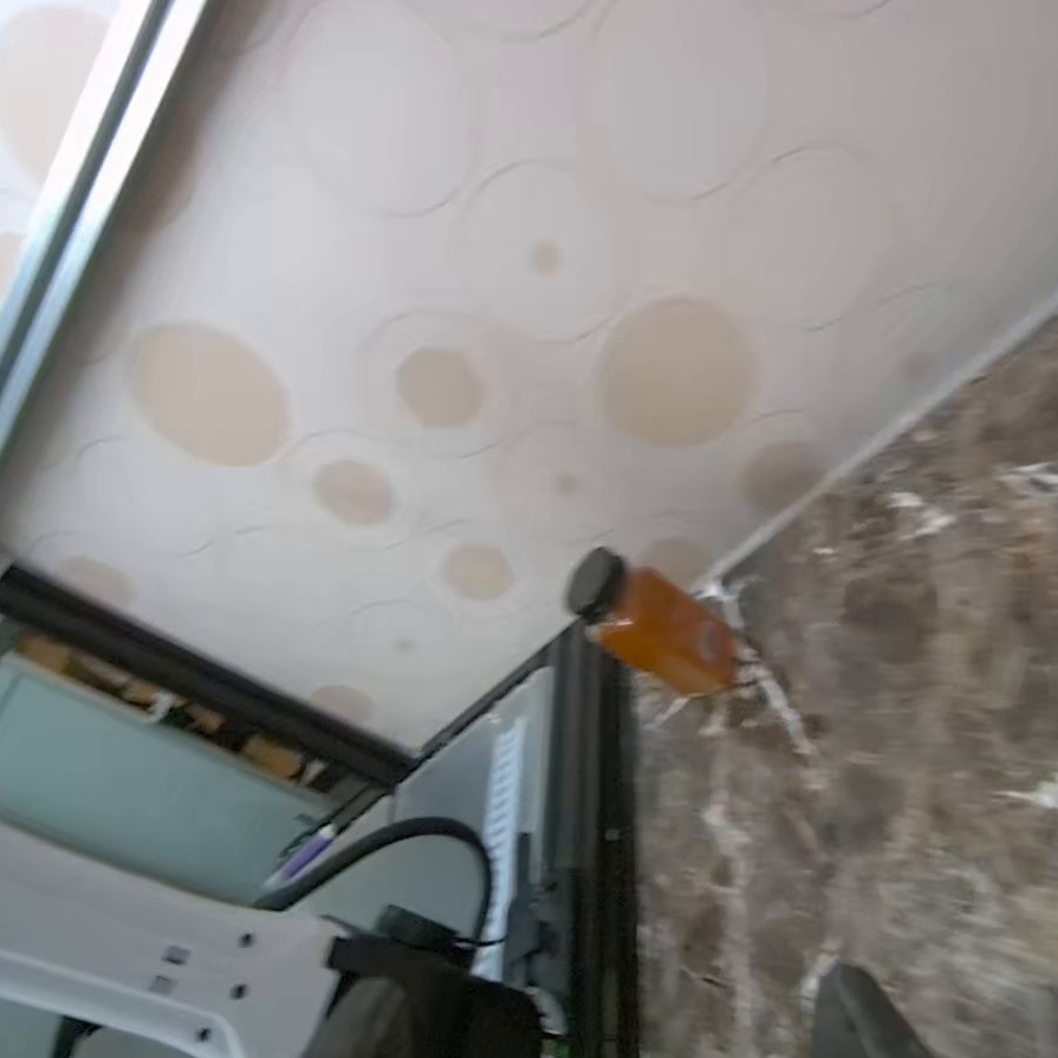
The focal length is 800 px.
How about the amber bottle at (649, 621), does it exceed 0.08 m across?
no
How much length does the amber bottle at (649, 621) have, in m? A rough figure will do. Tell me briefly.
At its longest, the amber bottle at (649, 621) measures roughly 0.12 m.
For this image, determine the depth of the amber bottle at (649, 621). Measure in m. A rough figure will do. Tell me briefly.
The amber bottle at (649, 621) appears at a camera distance of 0.45 m.
